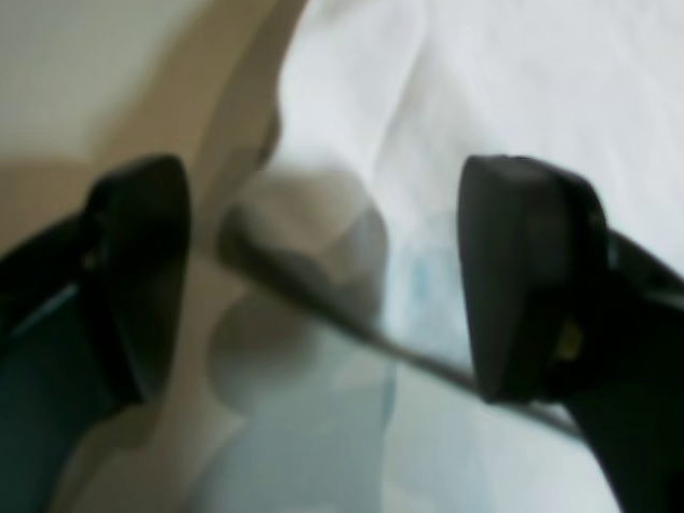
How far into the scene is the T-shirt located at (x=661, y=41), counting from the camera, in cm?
20.4 cm from the camera.
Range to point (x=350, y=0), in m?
Somewhere near 0.161 m.
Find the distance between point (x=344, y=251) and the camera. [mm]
About 136 mm.
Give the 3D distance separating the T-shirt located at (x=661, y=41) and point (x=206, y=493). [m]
I get 0.205 m.
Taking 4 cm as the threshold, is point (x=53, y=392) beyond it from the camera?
Yep
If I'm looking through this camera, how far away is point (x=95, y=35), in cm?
It's 13.4 cm away.
